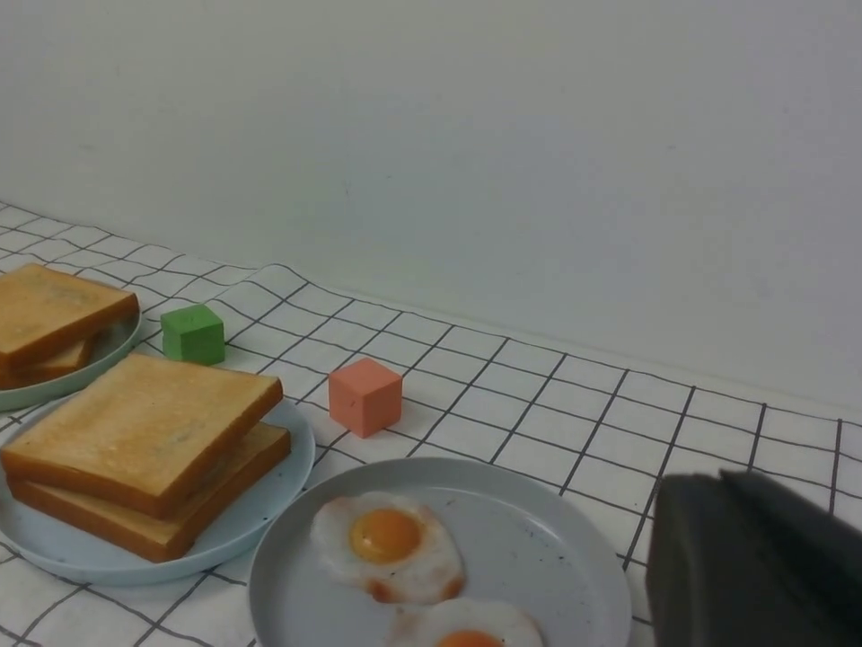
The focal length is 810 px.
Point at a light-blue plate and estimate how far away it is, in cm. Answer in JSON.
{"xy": [59, 546], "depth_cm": 44.1}
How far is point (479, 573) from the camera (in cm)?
42.8
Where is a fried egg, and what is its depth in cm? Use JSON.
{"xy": [382, 540], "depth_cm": 43.6}
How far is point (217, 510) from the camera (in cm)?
46.2
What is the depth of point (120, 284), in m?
0.730
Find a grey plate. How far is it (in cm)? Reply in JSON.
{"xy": [541, 564], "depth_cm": 43.4}
